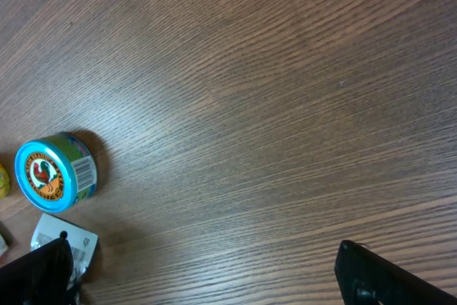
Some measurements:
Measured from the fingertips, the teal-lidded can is 20.3 centimeters away.
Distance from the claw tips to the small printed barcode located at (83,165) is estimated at 19.6 centimeters.
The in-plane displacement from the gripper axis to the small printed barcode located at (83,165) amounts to 11.3 centimeters to the left and 4.6 centimeters down.
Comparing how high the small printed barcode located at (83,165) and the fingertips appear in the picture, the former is higher.
